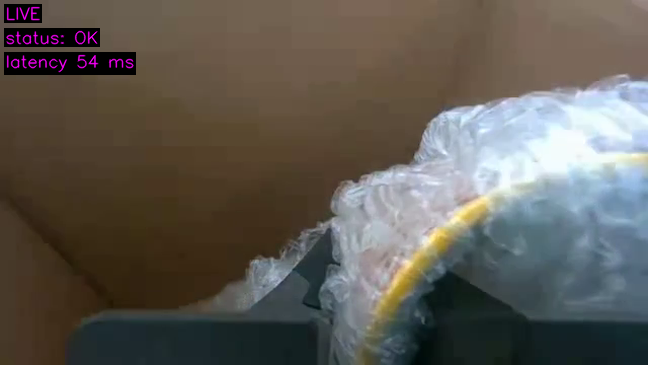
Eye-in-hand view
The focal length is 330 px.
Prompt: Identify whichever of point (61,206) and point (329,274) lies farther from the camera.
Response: Point (61,206).

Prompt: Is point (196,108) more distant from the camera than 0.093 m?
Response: Yes.

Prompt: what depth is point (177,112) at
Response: 0.171 m.

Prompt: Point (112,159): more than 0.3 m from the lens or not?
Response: No.

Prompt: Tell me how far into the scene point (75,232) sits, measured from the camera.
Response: 0.190 m.

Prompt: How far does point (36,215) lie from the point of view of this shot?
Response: 0.174 m.

